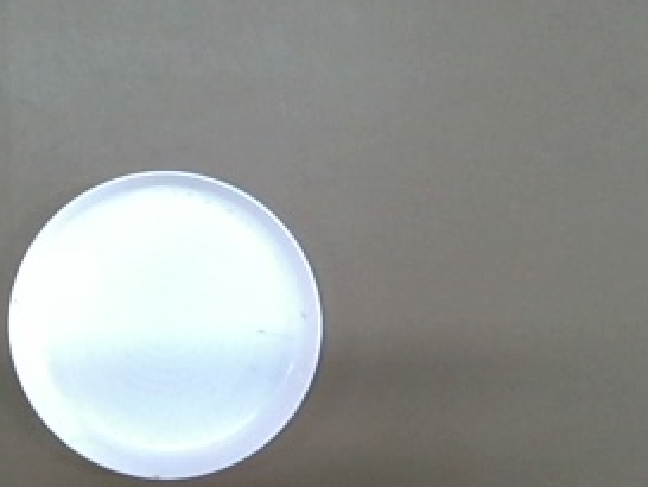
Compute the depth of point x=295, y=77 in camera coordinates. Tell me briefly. Estimated at 21.9 inches.
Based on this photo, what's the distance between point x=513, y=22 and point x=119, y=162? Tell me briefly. Just about 9.8 inches.
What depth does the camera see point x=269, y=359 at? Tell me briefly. 22.1 inches.
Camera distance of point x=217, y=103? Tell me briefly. Maybe 21.7 inches.
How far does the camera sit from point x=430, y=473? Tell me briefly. Looks like 23.0 inches.
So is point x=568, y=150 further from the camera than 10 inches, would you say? yes
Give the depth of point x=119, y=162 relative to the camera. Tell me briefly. About 21.5 inches from the camera.
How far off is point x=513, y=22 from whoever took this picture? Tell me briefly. Somewhere near 22.5 inches.
